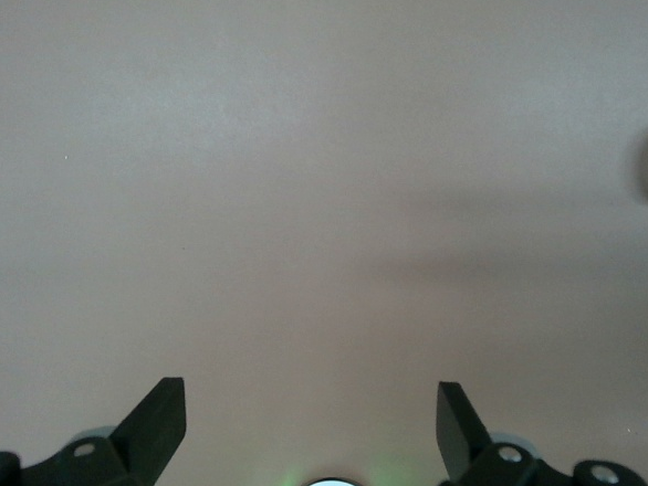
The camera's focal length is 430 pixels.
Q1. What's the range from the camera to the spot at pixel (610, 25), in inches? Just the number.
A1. 21.6

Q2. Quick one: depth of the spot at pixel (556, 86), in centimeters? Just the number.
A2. 56.5

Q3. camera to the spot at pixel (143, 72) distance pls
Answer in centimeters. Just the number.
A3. 58.5

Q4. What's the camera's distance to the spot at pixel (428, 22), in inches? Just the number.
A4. 21.9

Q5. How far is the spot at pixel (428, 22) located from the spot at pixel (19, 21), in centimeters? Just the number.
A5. 54.1

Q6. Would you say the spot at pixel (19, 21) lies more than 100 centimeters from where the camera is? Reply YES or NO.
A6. NO

